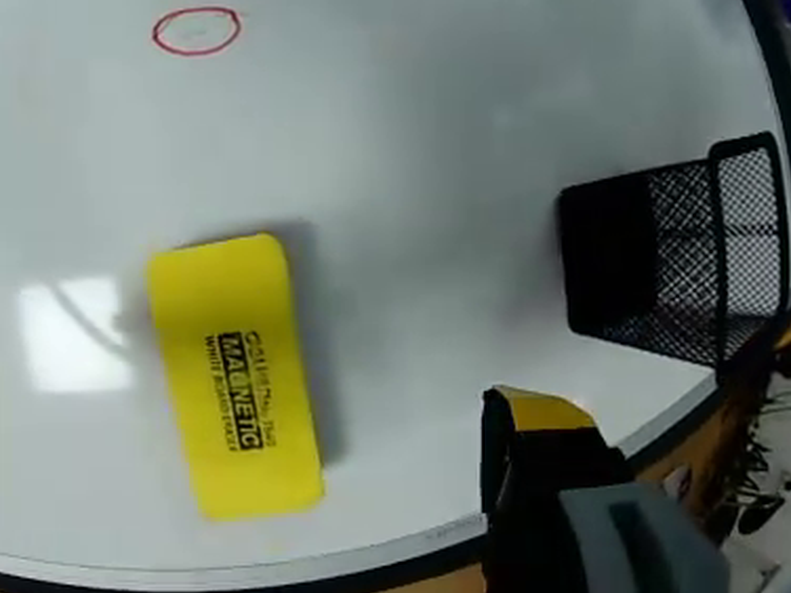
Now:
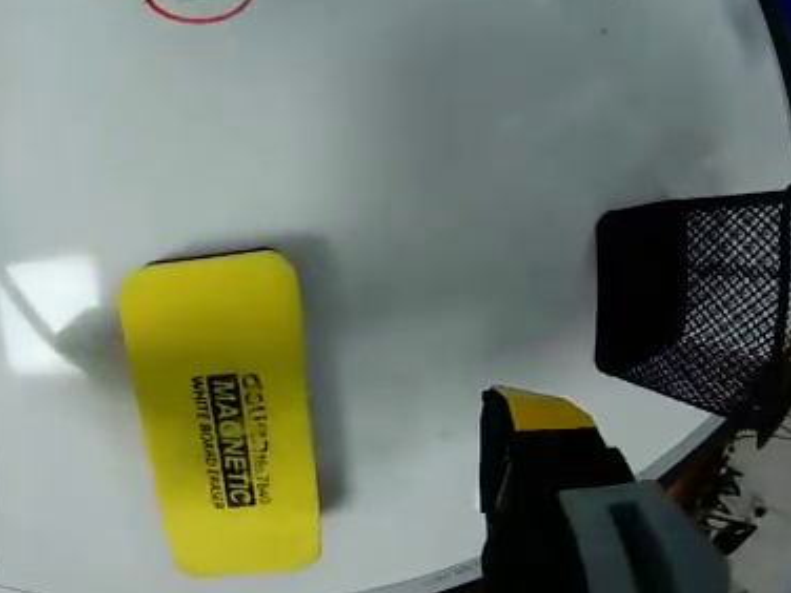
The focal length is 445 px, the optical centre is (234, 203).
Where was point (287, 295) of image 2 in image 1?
[278, 269]
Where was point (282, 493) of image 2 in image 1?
[285, 435]
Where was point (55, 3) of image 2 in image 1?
[78, 41]
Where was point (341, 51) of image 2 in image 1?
[318, 68]
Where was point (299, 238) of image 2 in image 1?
[292, 223]
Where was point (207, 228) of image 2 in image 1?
[214, 221]
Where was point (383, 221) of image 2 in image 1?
[361, 208]
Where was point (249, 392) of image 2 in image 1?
[251, 346]
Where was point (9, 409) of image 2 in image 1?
[53, 386]
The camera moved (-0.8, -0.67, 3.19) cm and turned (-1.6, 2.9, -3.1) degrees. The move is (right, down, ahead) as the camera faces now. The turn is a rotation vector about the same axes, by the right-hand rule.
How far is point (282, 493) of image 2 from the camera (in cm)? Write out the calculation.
In image 1: (285, 435)
Lens distortion: too large to triangulate
Depth ≈ 11.2 cm
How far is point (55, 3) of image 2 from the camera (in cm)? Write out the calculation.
In image 1: (78, 41)
Lens distortion: too large to triangulate
Depth ≈ 15.0 cm
